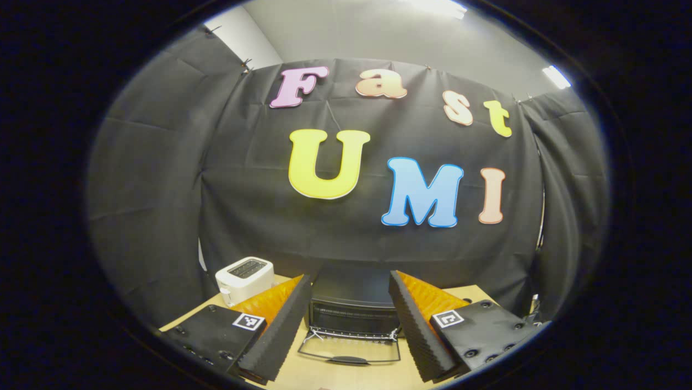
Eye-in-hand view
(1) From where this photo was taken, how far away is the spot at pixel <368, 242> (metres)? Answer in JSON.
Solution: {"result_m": 0.725}
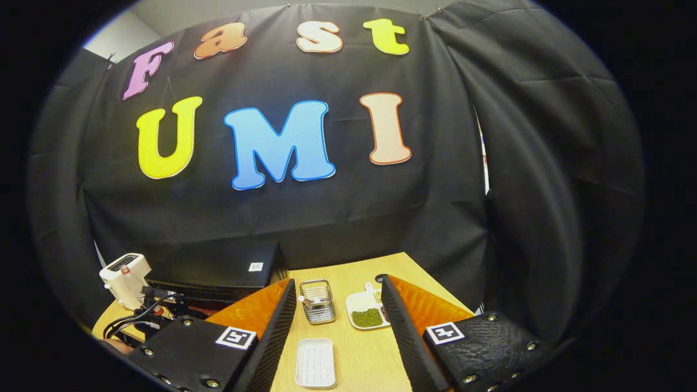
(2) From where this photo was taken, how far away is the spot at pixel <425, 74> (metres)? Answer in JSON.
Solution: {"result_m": 0.685}
